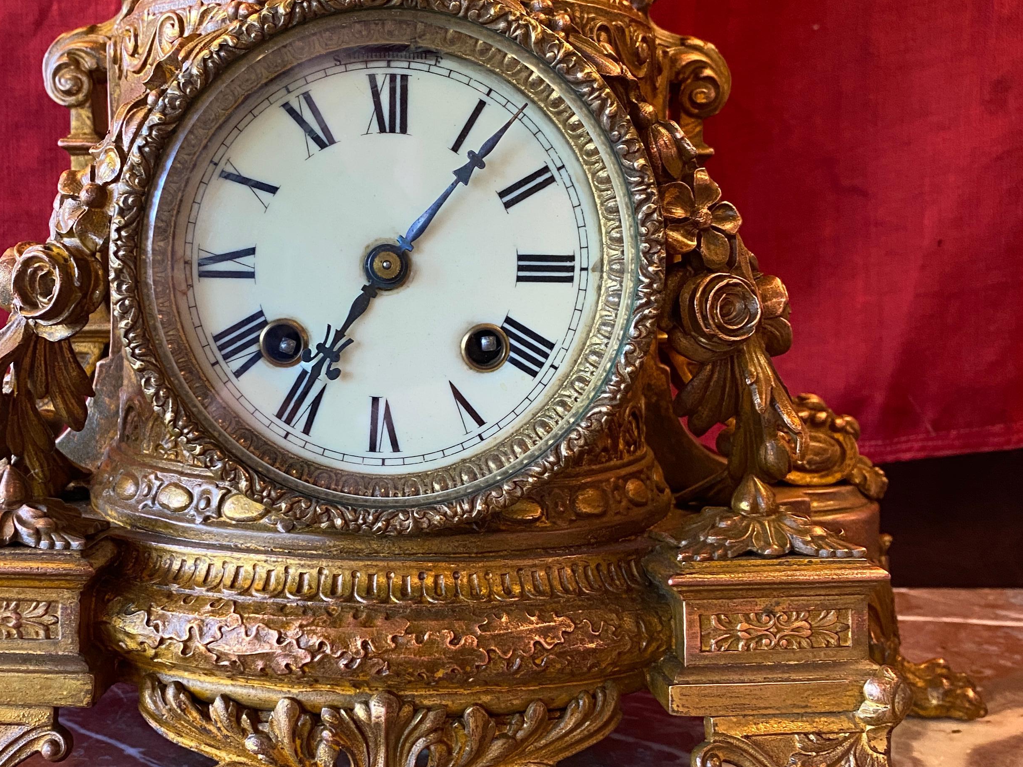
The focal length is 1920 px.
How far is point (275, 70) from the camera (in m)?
0.399
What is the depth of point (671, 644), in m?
0.422
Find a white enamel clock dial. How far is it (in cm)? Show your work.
Location: (385, 267)
Opposite edges: (216, 392), (561, 132)
Apparent size = sqrt((561 - 216)^2 + (392 - 132)^2) = 432 px
Physical size ≈ 9.1 cm
Depth = focal length * physical size / apparent size = 1920 * 9.1 / 432 = 40.4 cm
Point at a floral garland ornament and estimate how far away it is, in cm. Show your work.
Location: (721, 313)
Opposite edges: (647, 104), (772, 482)
Apparent size = sqrt((772 - 647)^2 + (482 - 104)^2) = 398 px
Physical size ≈ 8.6 cm
Depth = focal length * physical size / apparent size = 1920 * 8.6 / 398 = 41.5 cm
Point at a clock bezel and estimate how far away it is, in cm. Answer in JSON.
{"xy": [201, 129], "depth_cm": 40.0}
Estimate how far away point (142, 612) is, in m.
0.419
